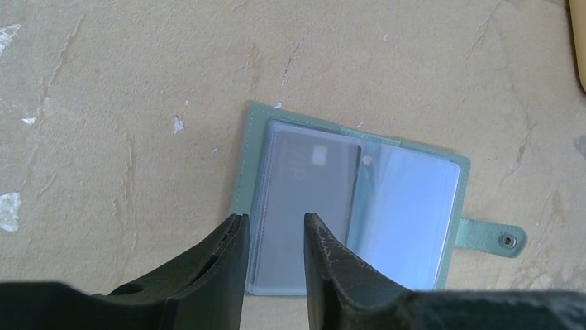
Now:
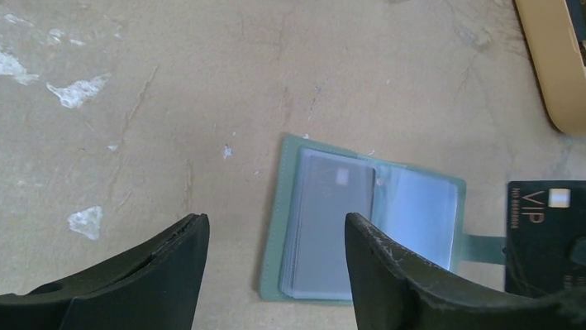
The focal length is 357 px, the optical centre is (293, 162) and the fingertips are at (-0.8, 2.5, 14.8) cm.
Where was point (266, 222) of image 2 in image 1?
[225, 208]
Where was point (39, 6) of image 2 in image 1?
out of view
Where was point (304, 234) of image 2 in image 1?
[269, 224]
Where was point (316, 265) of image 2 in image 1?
[281, 258]
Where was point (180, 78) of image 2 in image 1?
[115, 32]
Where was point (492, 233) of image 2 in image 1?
[494, 217]
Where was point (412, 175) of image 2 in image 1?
[405, 154]
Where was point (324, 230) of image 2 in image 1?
[293, 219]
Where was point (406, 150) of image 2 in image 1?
[402, 122]
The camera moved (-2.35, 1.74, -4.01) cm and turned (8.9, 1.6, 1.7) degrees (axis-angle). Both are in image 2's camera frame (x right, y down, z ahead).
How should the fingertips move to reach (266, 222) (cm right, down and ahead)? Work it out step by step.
In image 1: (225, 208)
Lens distortion: small
Without the rotation = (225, 208) rotated by (-8.9, -1.6, -1.7) degrees = (214, 269)
Disparity in x = 214 - 266 = -52 px
Pixels from centre = 214 - 293 = -79 px
Depth = (focal length × move right - pixels from centre × move ahead) / disparity = (357 × (-2.35) - (-79) × (-4.01)) / (-52) = (-838.95 - 316.79) / (-52) = -1155.74 / (-52) = 22.2 cm
Right of the camera = (x - centre x) × depth / focal length = (266 - 293) × 22.2 / 357 = -1.7 cm
Down from the camera = (y - centre y) × depth / focal length = (222 - 162) × 22.2 / 357 = 3.7 cm
Offset = (right, down, depth) - fingertips = (-1.7, 3.7, 22.2) - (-0.8, 2.5, 14.8) = (-0.9, 1.2, 7.4) cm
Would closing now pinch that exact spot? no
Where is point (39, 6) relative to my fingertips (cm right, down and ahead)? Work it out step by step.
In image 1: out of view, so can't triangulate
Depth by eye ≈ 18.7 cm
Right of the camera ≈ -13.6 cm
Down from the camera ≈ -8.3 cm
Offset = (right, down, depth) - fingertips = (-13.6, -8.3, 18.7) - (-0.8, 2.5, 14.8) = (-12.8, -10.8, 3.9) cm
Would closing now pinch that exact spot? no
